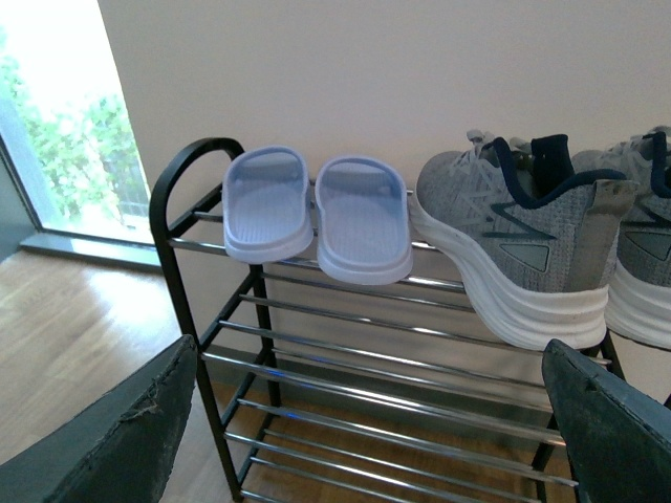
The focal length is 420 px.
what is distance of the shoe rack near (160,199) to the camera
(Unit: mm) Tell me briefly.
Seen from the camera, the shoe rack near (160,199) lies at a depth of 428 mm.
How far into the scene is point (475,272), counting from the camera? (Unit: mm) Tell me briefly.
Point (475,272) appears at a camera distance of 320 mm.
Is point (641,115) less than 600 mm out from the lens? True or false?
True
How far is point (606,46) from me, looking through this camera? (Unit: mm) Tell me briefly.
The estimated depth of point (606,46) from the camera is 429 mm.
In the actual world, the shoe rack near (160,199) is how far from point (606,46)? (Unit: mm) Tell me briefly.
The distance of the shoe rack near (160,199) from point (606,46) is about 487 mm.
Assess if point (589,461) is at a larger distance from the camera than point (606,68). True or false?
False
